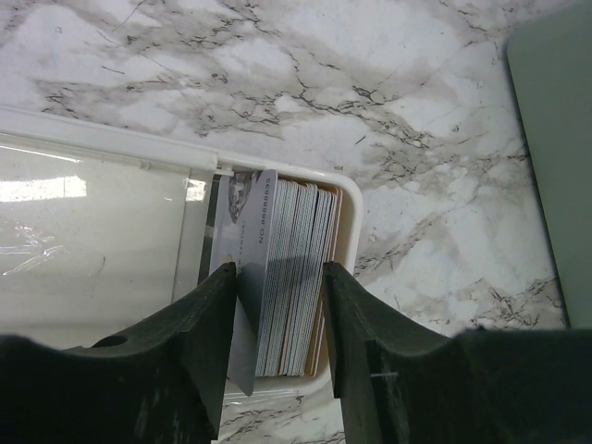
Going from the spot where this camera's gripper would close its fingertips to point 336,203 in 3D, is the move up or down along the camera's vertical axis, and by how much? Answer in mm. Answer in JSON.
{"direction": "up", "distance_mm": 28}

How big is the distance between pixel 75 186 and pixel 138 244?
0.038m

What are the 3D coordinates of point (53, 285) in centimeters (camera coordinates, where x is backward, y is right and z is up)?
(-16.5, -11.3, -2.8)

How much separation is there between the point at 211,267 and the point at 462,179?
194mm

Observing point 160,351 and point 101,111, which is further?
point 101,111

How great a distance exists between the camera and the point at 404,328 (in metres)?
0.080

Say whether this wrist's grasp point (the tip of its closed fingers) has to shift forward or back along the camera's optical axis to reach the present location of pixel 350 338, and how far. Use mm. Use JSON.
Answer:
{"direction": "back", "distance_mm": 75}

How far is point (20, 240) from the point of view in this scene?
0.158m

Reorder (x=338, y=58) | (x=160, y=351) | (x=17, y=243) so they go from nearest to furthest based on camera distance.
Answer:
(x=160, y=351)
(x=17, y=243)
(x=338, y=58)

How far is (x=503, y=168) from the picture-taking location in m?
0.287

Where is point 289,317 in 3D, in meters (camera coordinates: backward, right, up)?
(-0.155, -0.004, -0.040)

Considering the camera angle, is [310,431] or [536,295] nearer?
[310,431]

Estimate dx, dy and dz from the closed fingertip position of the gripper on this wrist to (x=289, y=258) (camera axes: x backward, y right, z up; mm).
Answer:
(-1, 2, 5)

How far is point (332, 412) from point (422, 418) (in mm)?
231

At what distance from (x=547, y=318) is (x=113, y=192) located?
1.236 ft

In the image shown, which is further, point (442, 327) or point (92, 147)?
point (442, 327)

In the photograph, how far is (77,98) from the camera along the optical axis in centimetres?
16.3

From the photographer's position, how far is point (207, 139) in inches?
7.46

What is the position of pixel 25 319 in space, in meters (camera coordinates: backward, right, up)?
(-0.164, -0.125, -0.043)

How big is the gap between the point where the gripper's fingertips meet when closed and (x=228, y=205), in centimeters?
4.2

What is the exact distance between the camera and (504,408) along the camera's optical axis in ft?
0.094

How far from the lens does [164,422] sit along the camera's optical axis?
6.4 cm

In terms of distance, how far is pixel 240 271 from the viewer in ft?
0.491

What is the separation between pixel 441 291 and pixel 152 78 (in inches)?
9.42

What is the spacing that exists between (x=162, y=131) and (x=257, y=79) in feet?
0.193

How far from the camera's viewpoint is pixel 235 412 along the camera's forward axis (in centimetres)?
21.4

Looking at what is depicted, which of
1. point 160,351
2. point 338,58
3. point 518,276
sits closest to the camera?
point 160,351
